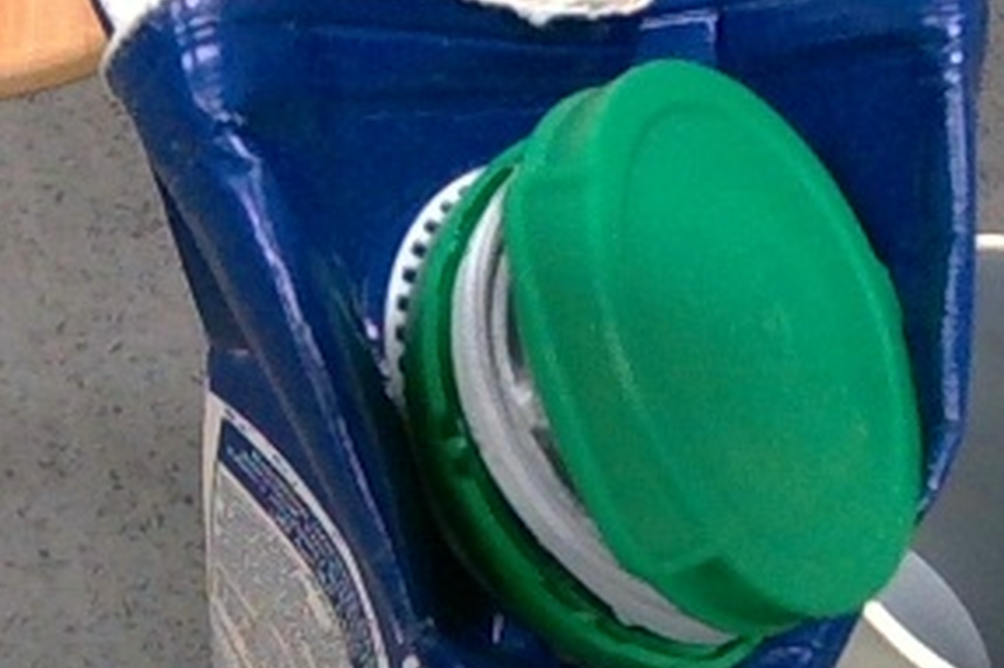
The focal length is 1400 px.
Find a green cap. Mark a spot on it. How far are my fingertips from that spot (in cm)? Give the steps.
Where the fingertips would meet: at (588, 598), depth ~ 10.2 cm
Green cap: at (701, 288), depth ~ 6.7 cm
Forward = object depth - fingertip depth = 6.7 - 10.2 = -3.5 cm
Right of the fingertips ~ 0.2 cm
Down from the fingertips ~ -2.1 cm
Total distance = sqrt(forward**2 + right**2 + down**2) = sqrt((-3.5)**2 + 0.2**2 + (-2.1)**2) = 4.1 cm
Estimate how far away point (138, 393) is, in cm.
29.6
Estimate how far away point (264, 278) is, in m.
0.069
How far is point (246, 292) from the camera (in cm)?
7.0
